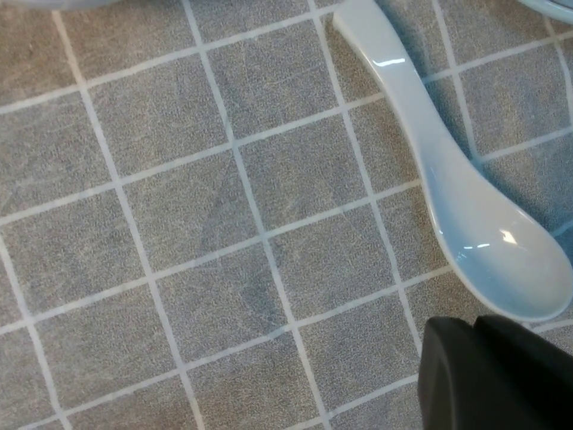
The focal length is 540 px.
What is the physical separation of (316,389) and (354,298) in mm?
41

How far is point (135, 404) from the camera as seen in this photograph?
8.39 inches

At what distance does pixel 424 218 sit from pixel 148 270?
11.7 centimetres

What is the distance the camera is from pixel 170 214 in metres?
0.212

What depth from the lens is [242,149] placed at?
0.217m

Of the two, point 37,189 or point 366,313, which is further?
point 366,313

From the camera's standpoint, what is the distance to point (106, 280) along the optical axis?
210 mm

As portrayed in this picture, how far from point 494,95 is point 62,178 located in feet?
0.594

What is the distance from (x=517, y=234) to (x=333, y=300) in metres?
0.079

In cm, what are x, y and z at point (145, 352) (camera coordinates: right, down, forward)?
(-5.6, 5.5, 21.2)

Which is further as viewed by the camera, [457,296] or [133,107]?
[457,296]

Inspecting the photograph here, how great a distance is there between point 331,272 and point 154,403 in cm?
9.0

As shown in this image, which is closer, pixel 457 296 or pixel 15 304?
pixel 15 304

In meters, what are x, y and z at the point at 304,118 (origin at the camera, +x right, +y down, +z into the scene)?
(0.007, -0.040, 0.223)

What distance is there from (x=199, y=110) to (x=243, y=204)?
0.135 ft

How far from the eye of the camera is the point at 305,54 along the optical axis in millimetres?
221

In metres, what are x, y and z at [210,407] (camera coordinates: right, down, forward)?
(-0.031, 0.079, 0.219)

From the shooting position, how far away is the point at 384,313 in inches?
9.08

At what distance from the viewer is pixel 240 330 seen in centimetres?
21.8

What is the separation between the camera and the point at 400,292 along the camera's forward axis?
9.13 inches

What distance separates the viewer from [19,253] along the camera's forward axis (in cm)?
20.3
